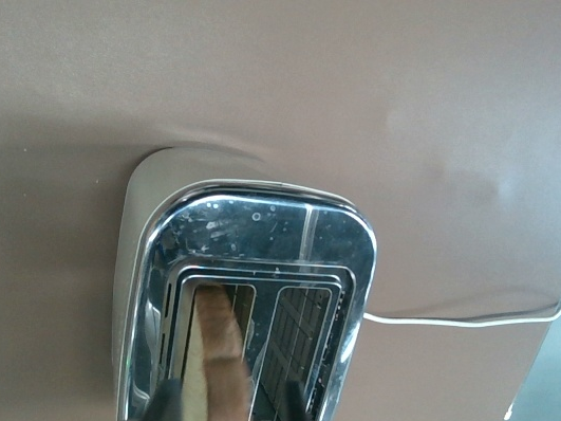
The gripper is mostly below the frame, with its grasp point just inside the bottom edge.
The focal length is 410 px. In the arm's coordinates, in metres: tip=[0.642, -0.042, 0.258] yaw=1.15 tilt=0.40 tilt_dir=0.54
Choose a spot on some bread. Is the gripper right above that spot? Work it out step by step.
Bread: pixel (213, 392)
Spot straight below the gripper: (203, 334)
Gap right in the picture ≈ -0.004 m
Gap up in the picture ≈ -0.009 m
Picture right, in the arm's axes = (cos(yaw), sin(yaw)) = (cos(1.15), sin(1.15)) = (0.408, 0.913)
Picture up, in the arm's axes = (-sin(yaw), cos(yaw)) = (-0.913, 0.408)
Move = gap right · picture right + gap up · picture up = -0.004 · (0.408, 0.913) + (-0.009) · (-0.913, 0.408) = (0.007, -0.007) m
Target = tip + move = (0.642, -0.042) + (0.007, -0.007) = (0.649, -0.049) m
Length of the move = √(0.007² + (-0.007)²) = 0.010 m
Lined up (within 0.02 m)? 0.010 < 0.02, so yes
